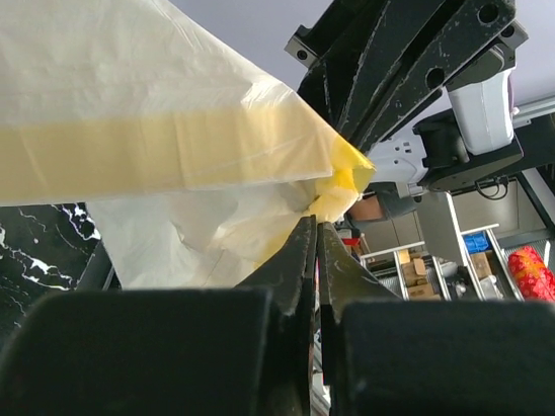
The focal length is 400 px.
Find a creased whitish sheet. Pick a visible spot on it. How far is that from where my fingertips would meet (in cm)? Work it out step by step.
Where the fingertips would meet: pixel (318, 228), depth ≈ 14.9 cm
Creased whitish sheet: pixel (134, 114), depth ≈ 12.2 cm
Ahead = object depth - fingertip depth = 12.2 - 14.9 = -2.7 cm
Right of the fingertips ≈ -5.7 cm
Down from the fingertips ≈ -3.9 cm
Total distance = √(ahead² + right² + down²) = √((-2.7)² + (-5.7)² + (-3.9)²) = 7.4 cm
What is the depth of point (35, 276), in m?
0.31
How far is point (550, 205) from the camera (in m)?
4.33
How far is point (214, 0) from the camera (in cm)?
65.7
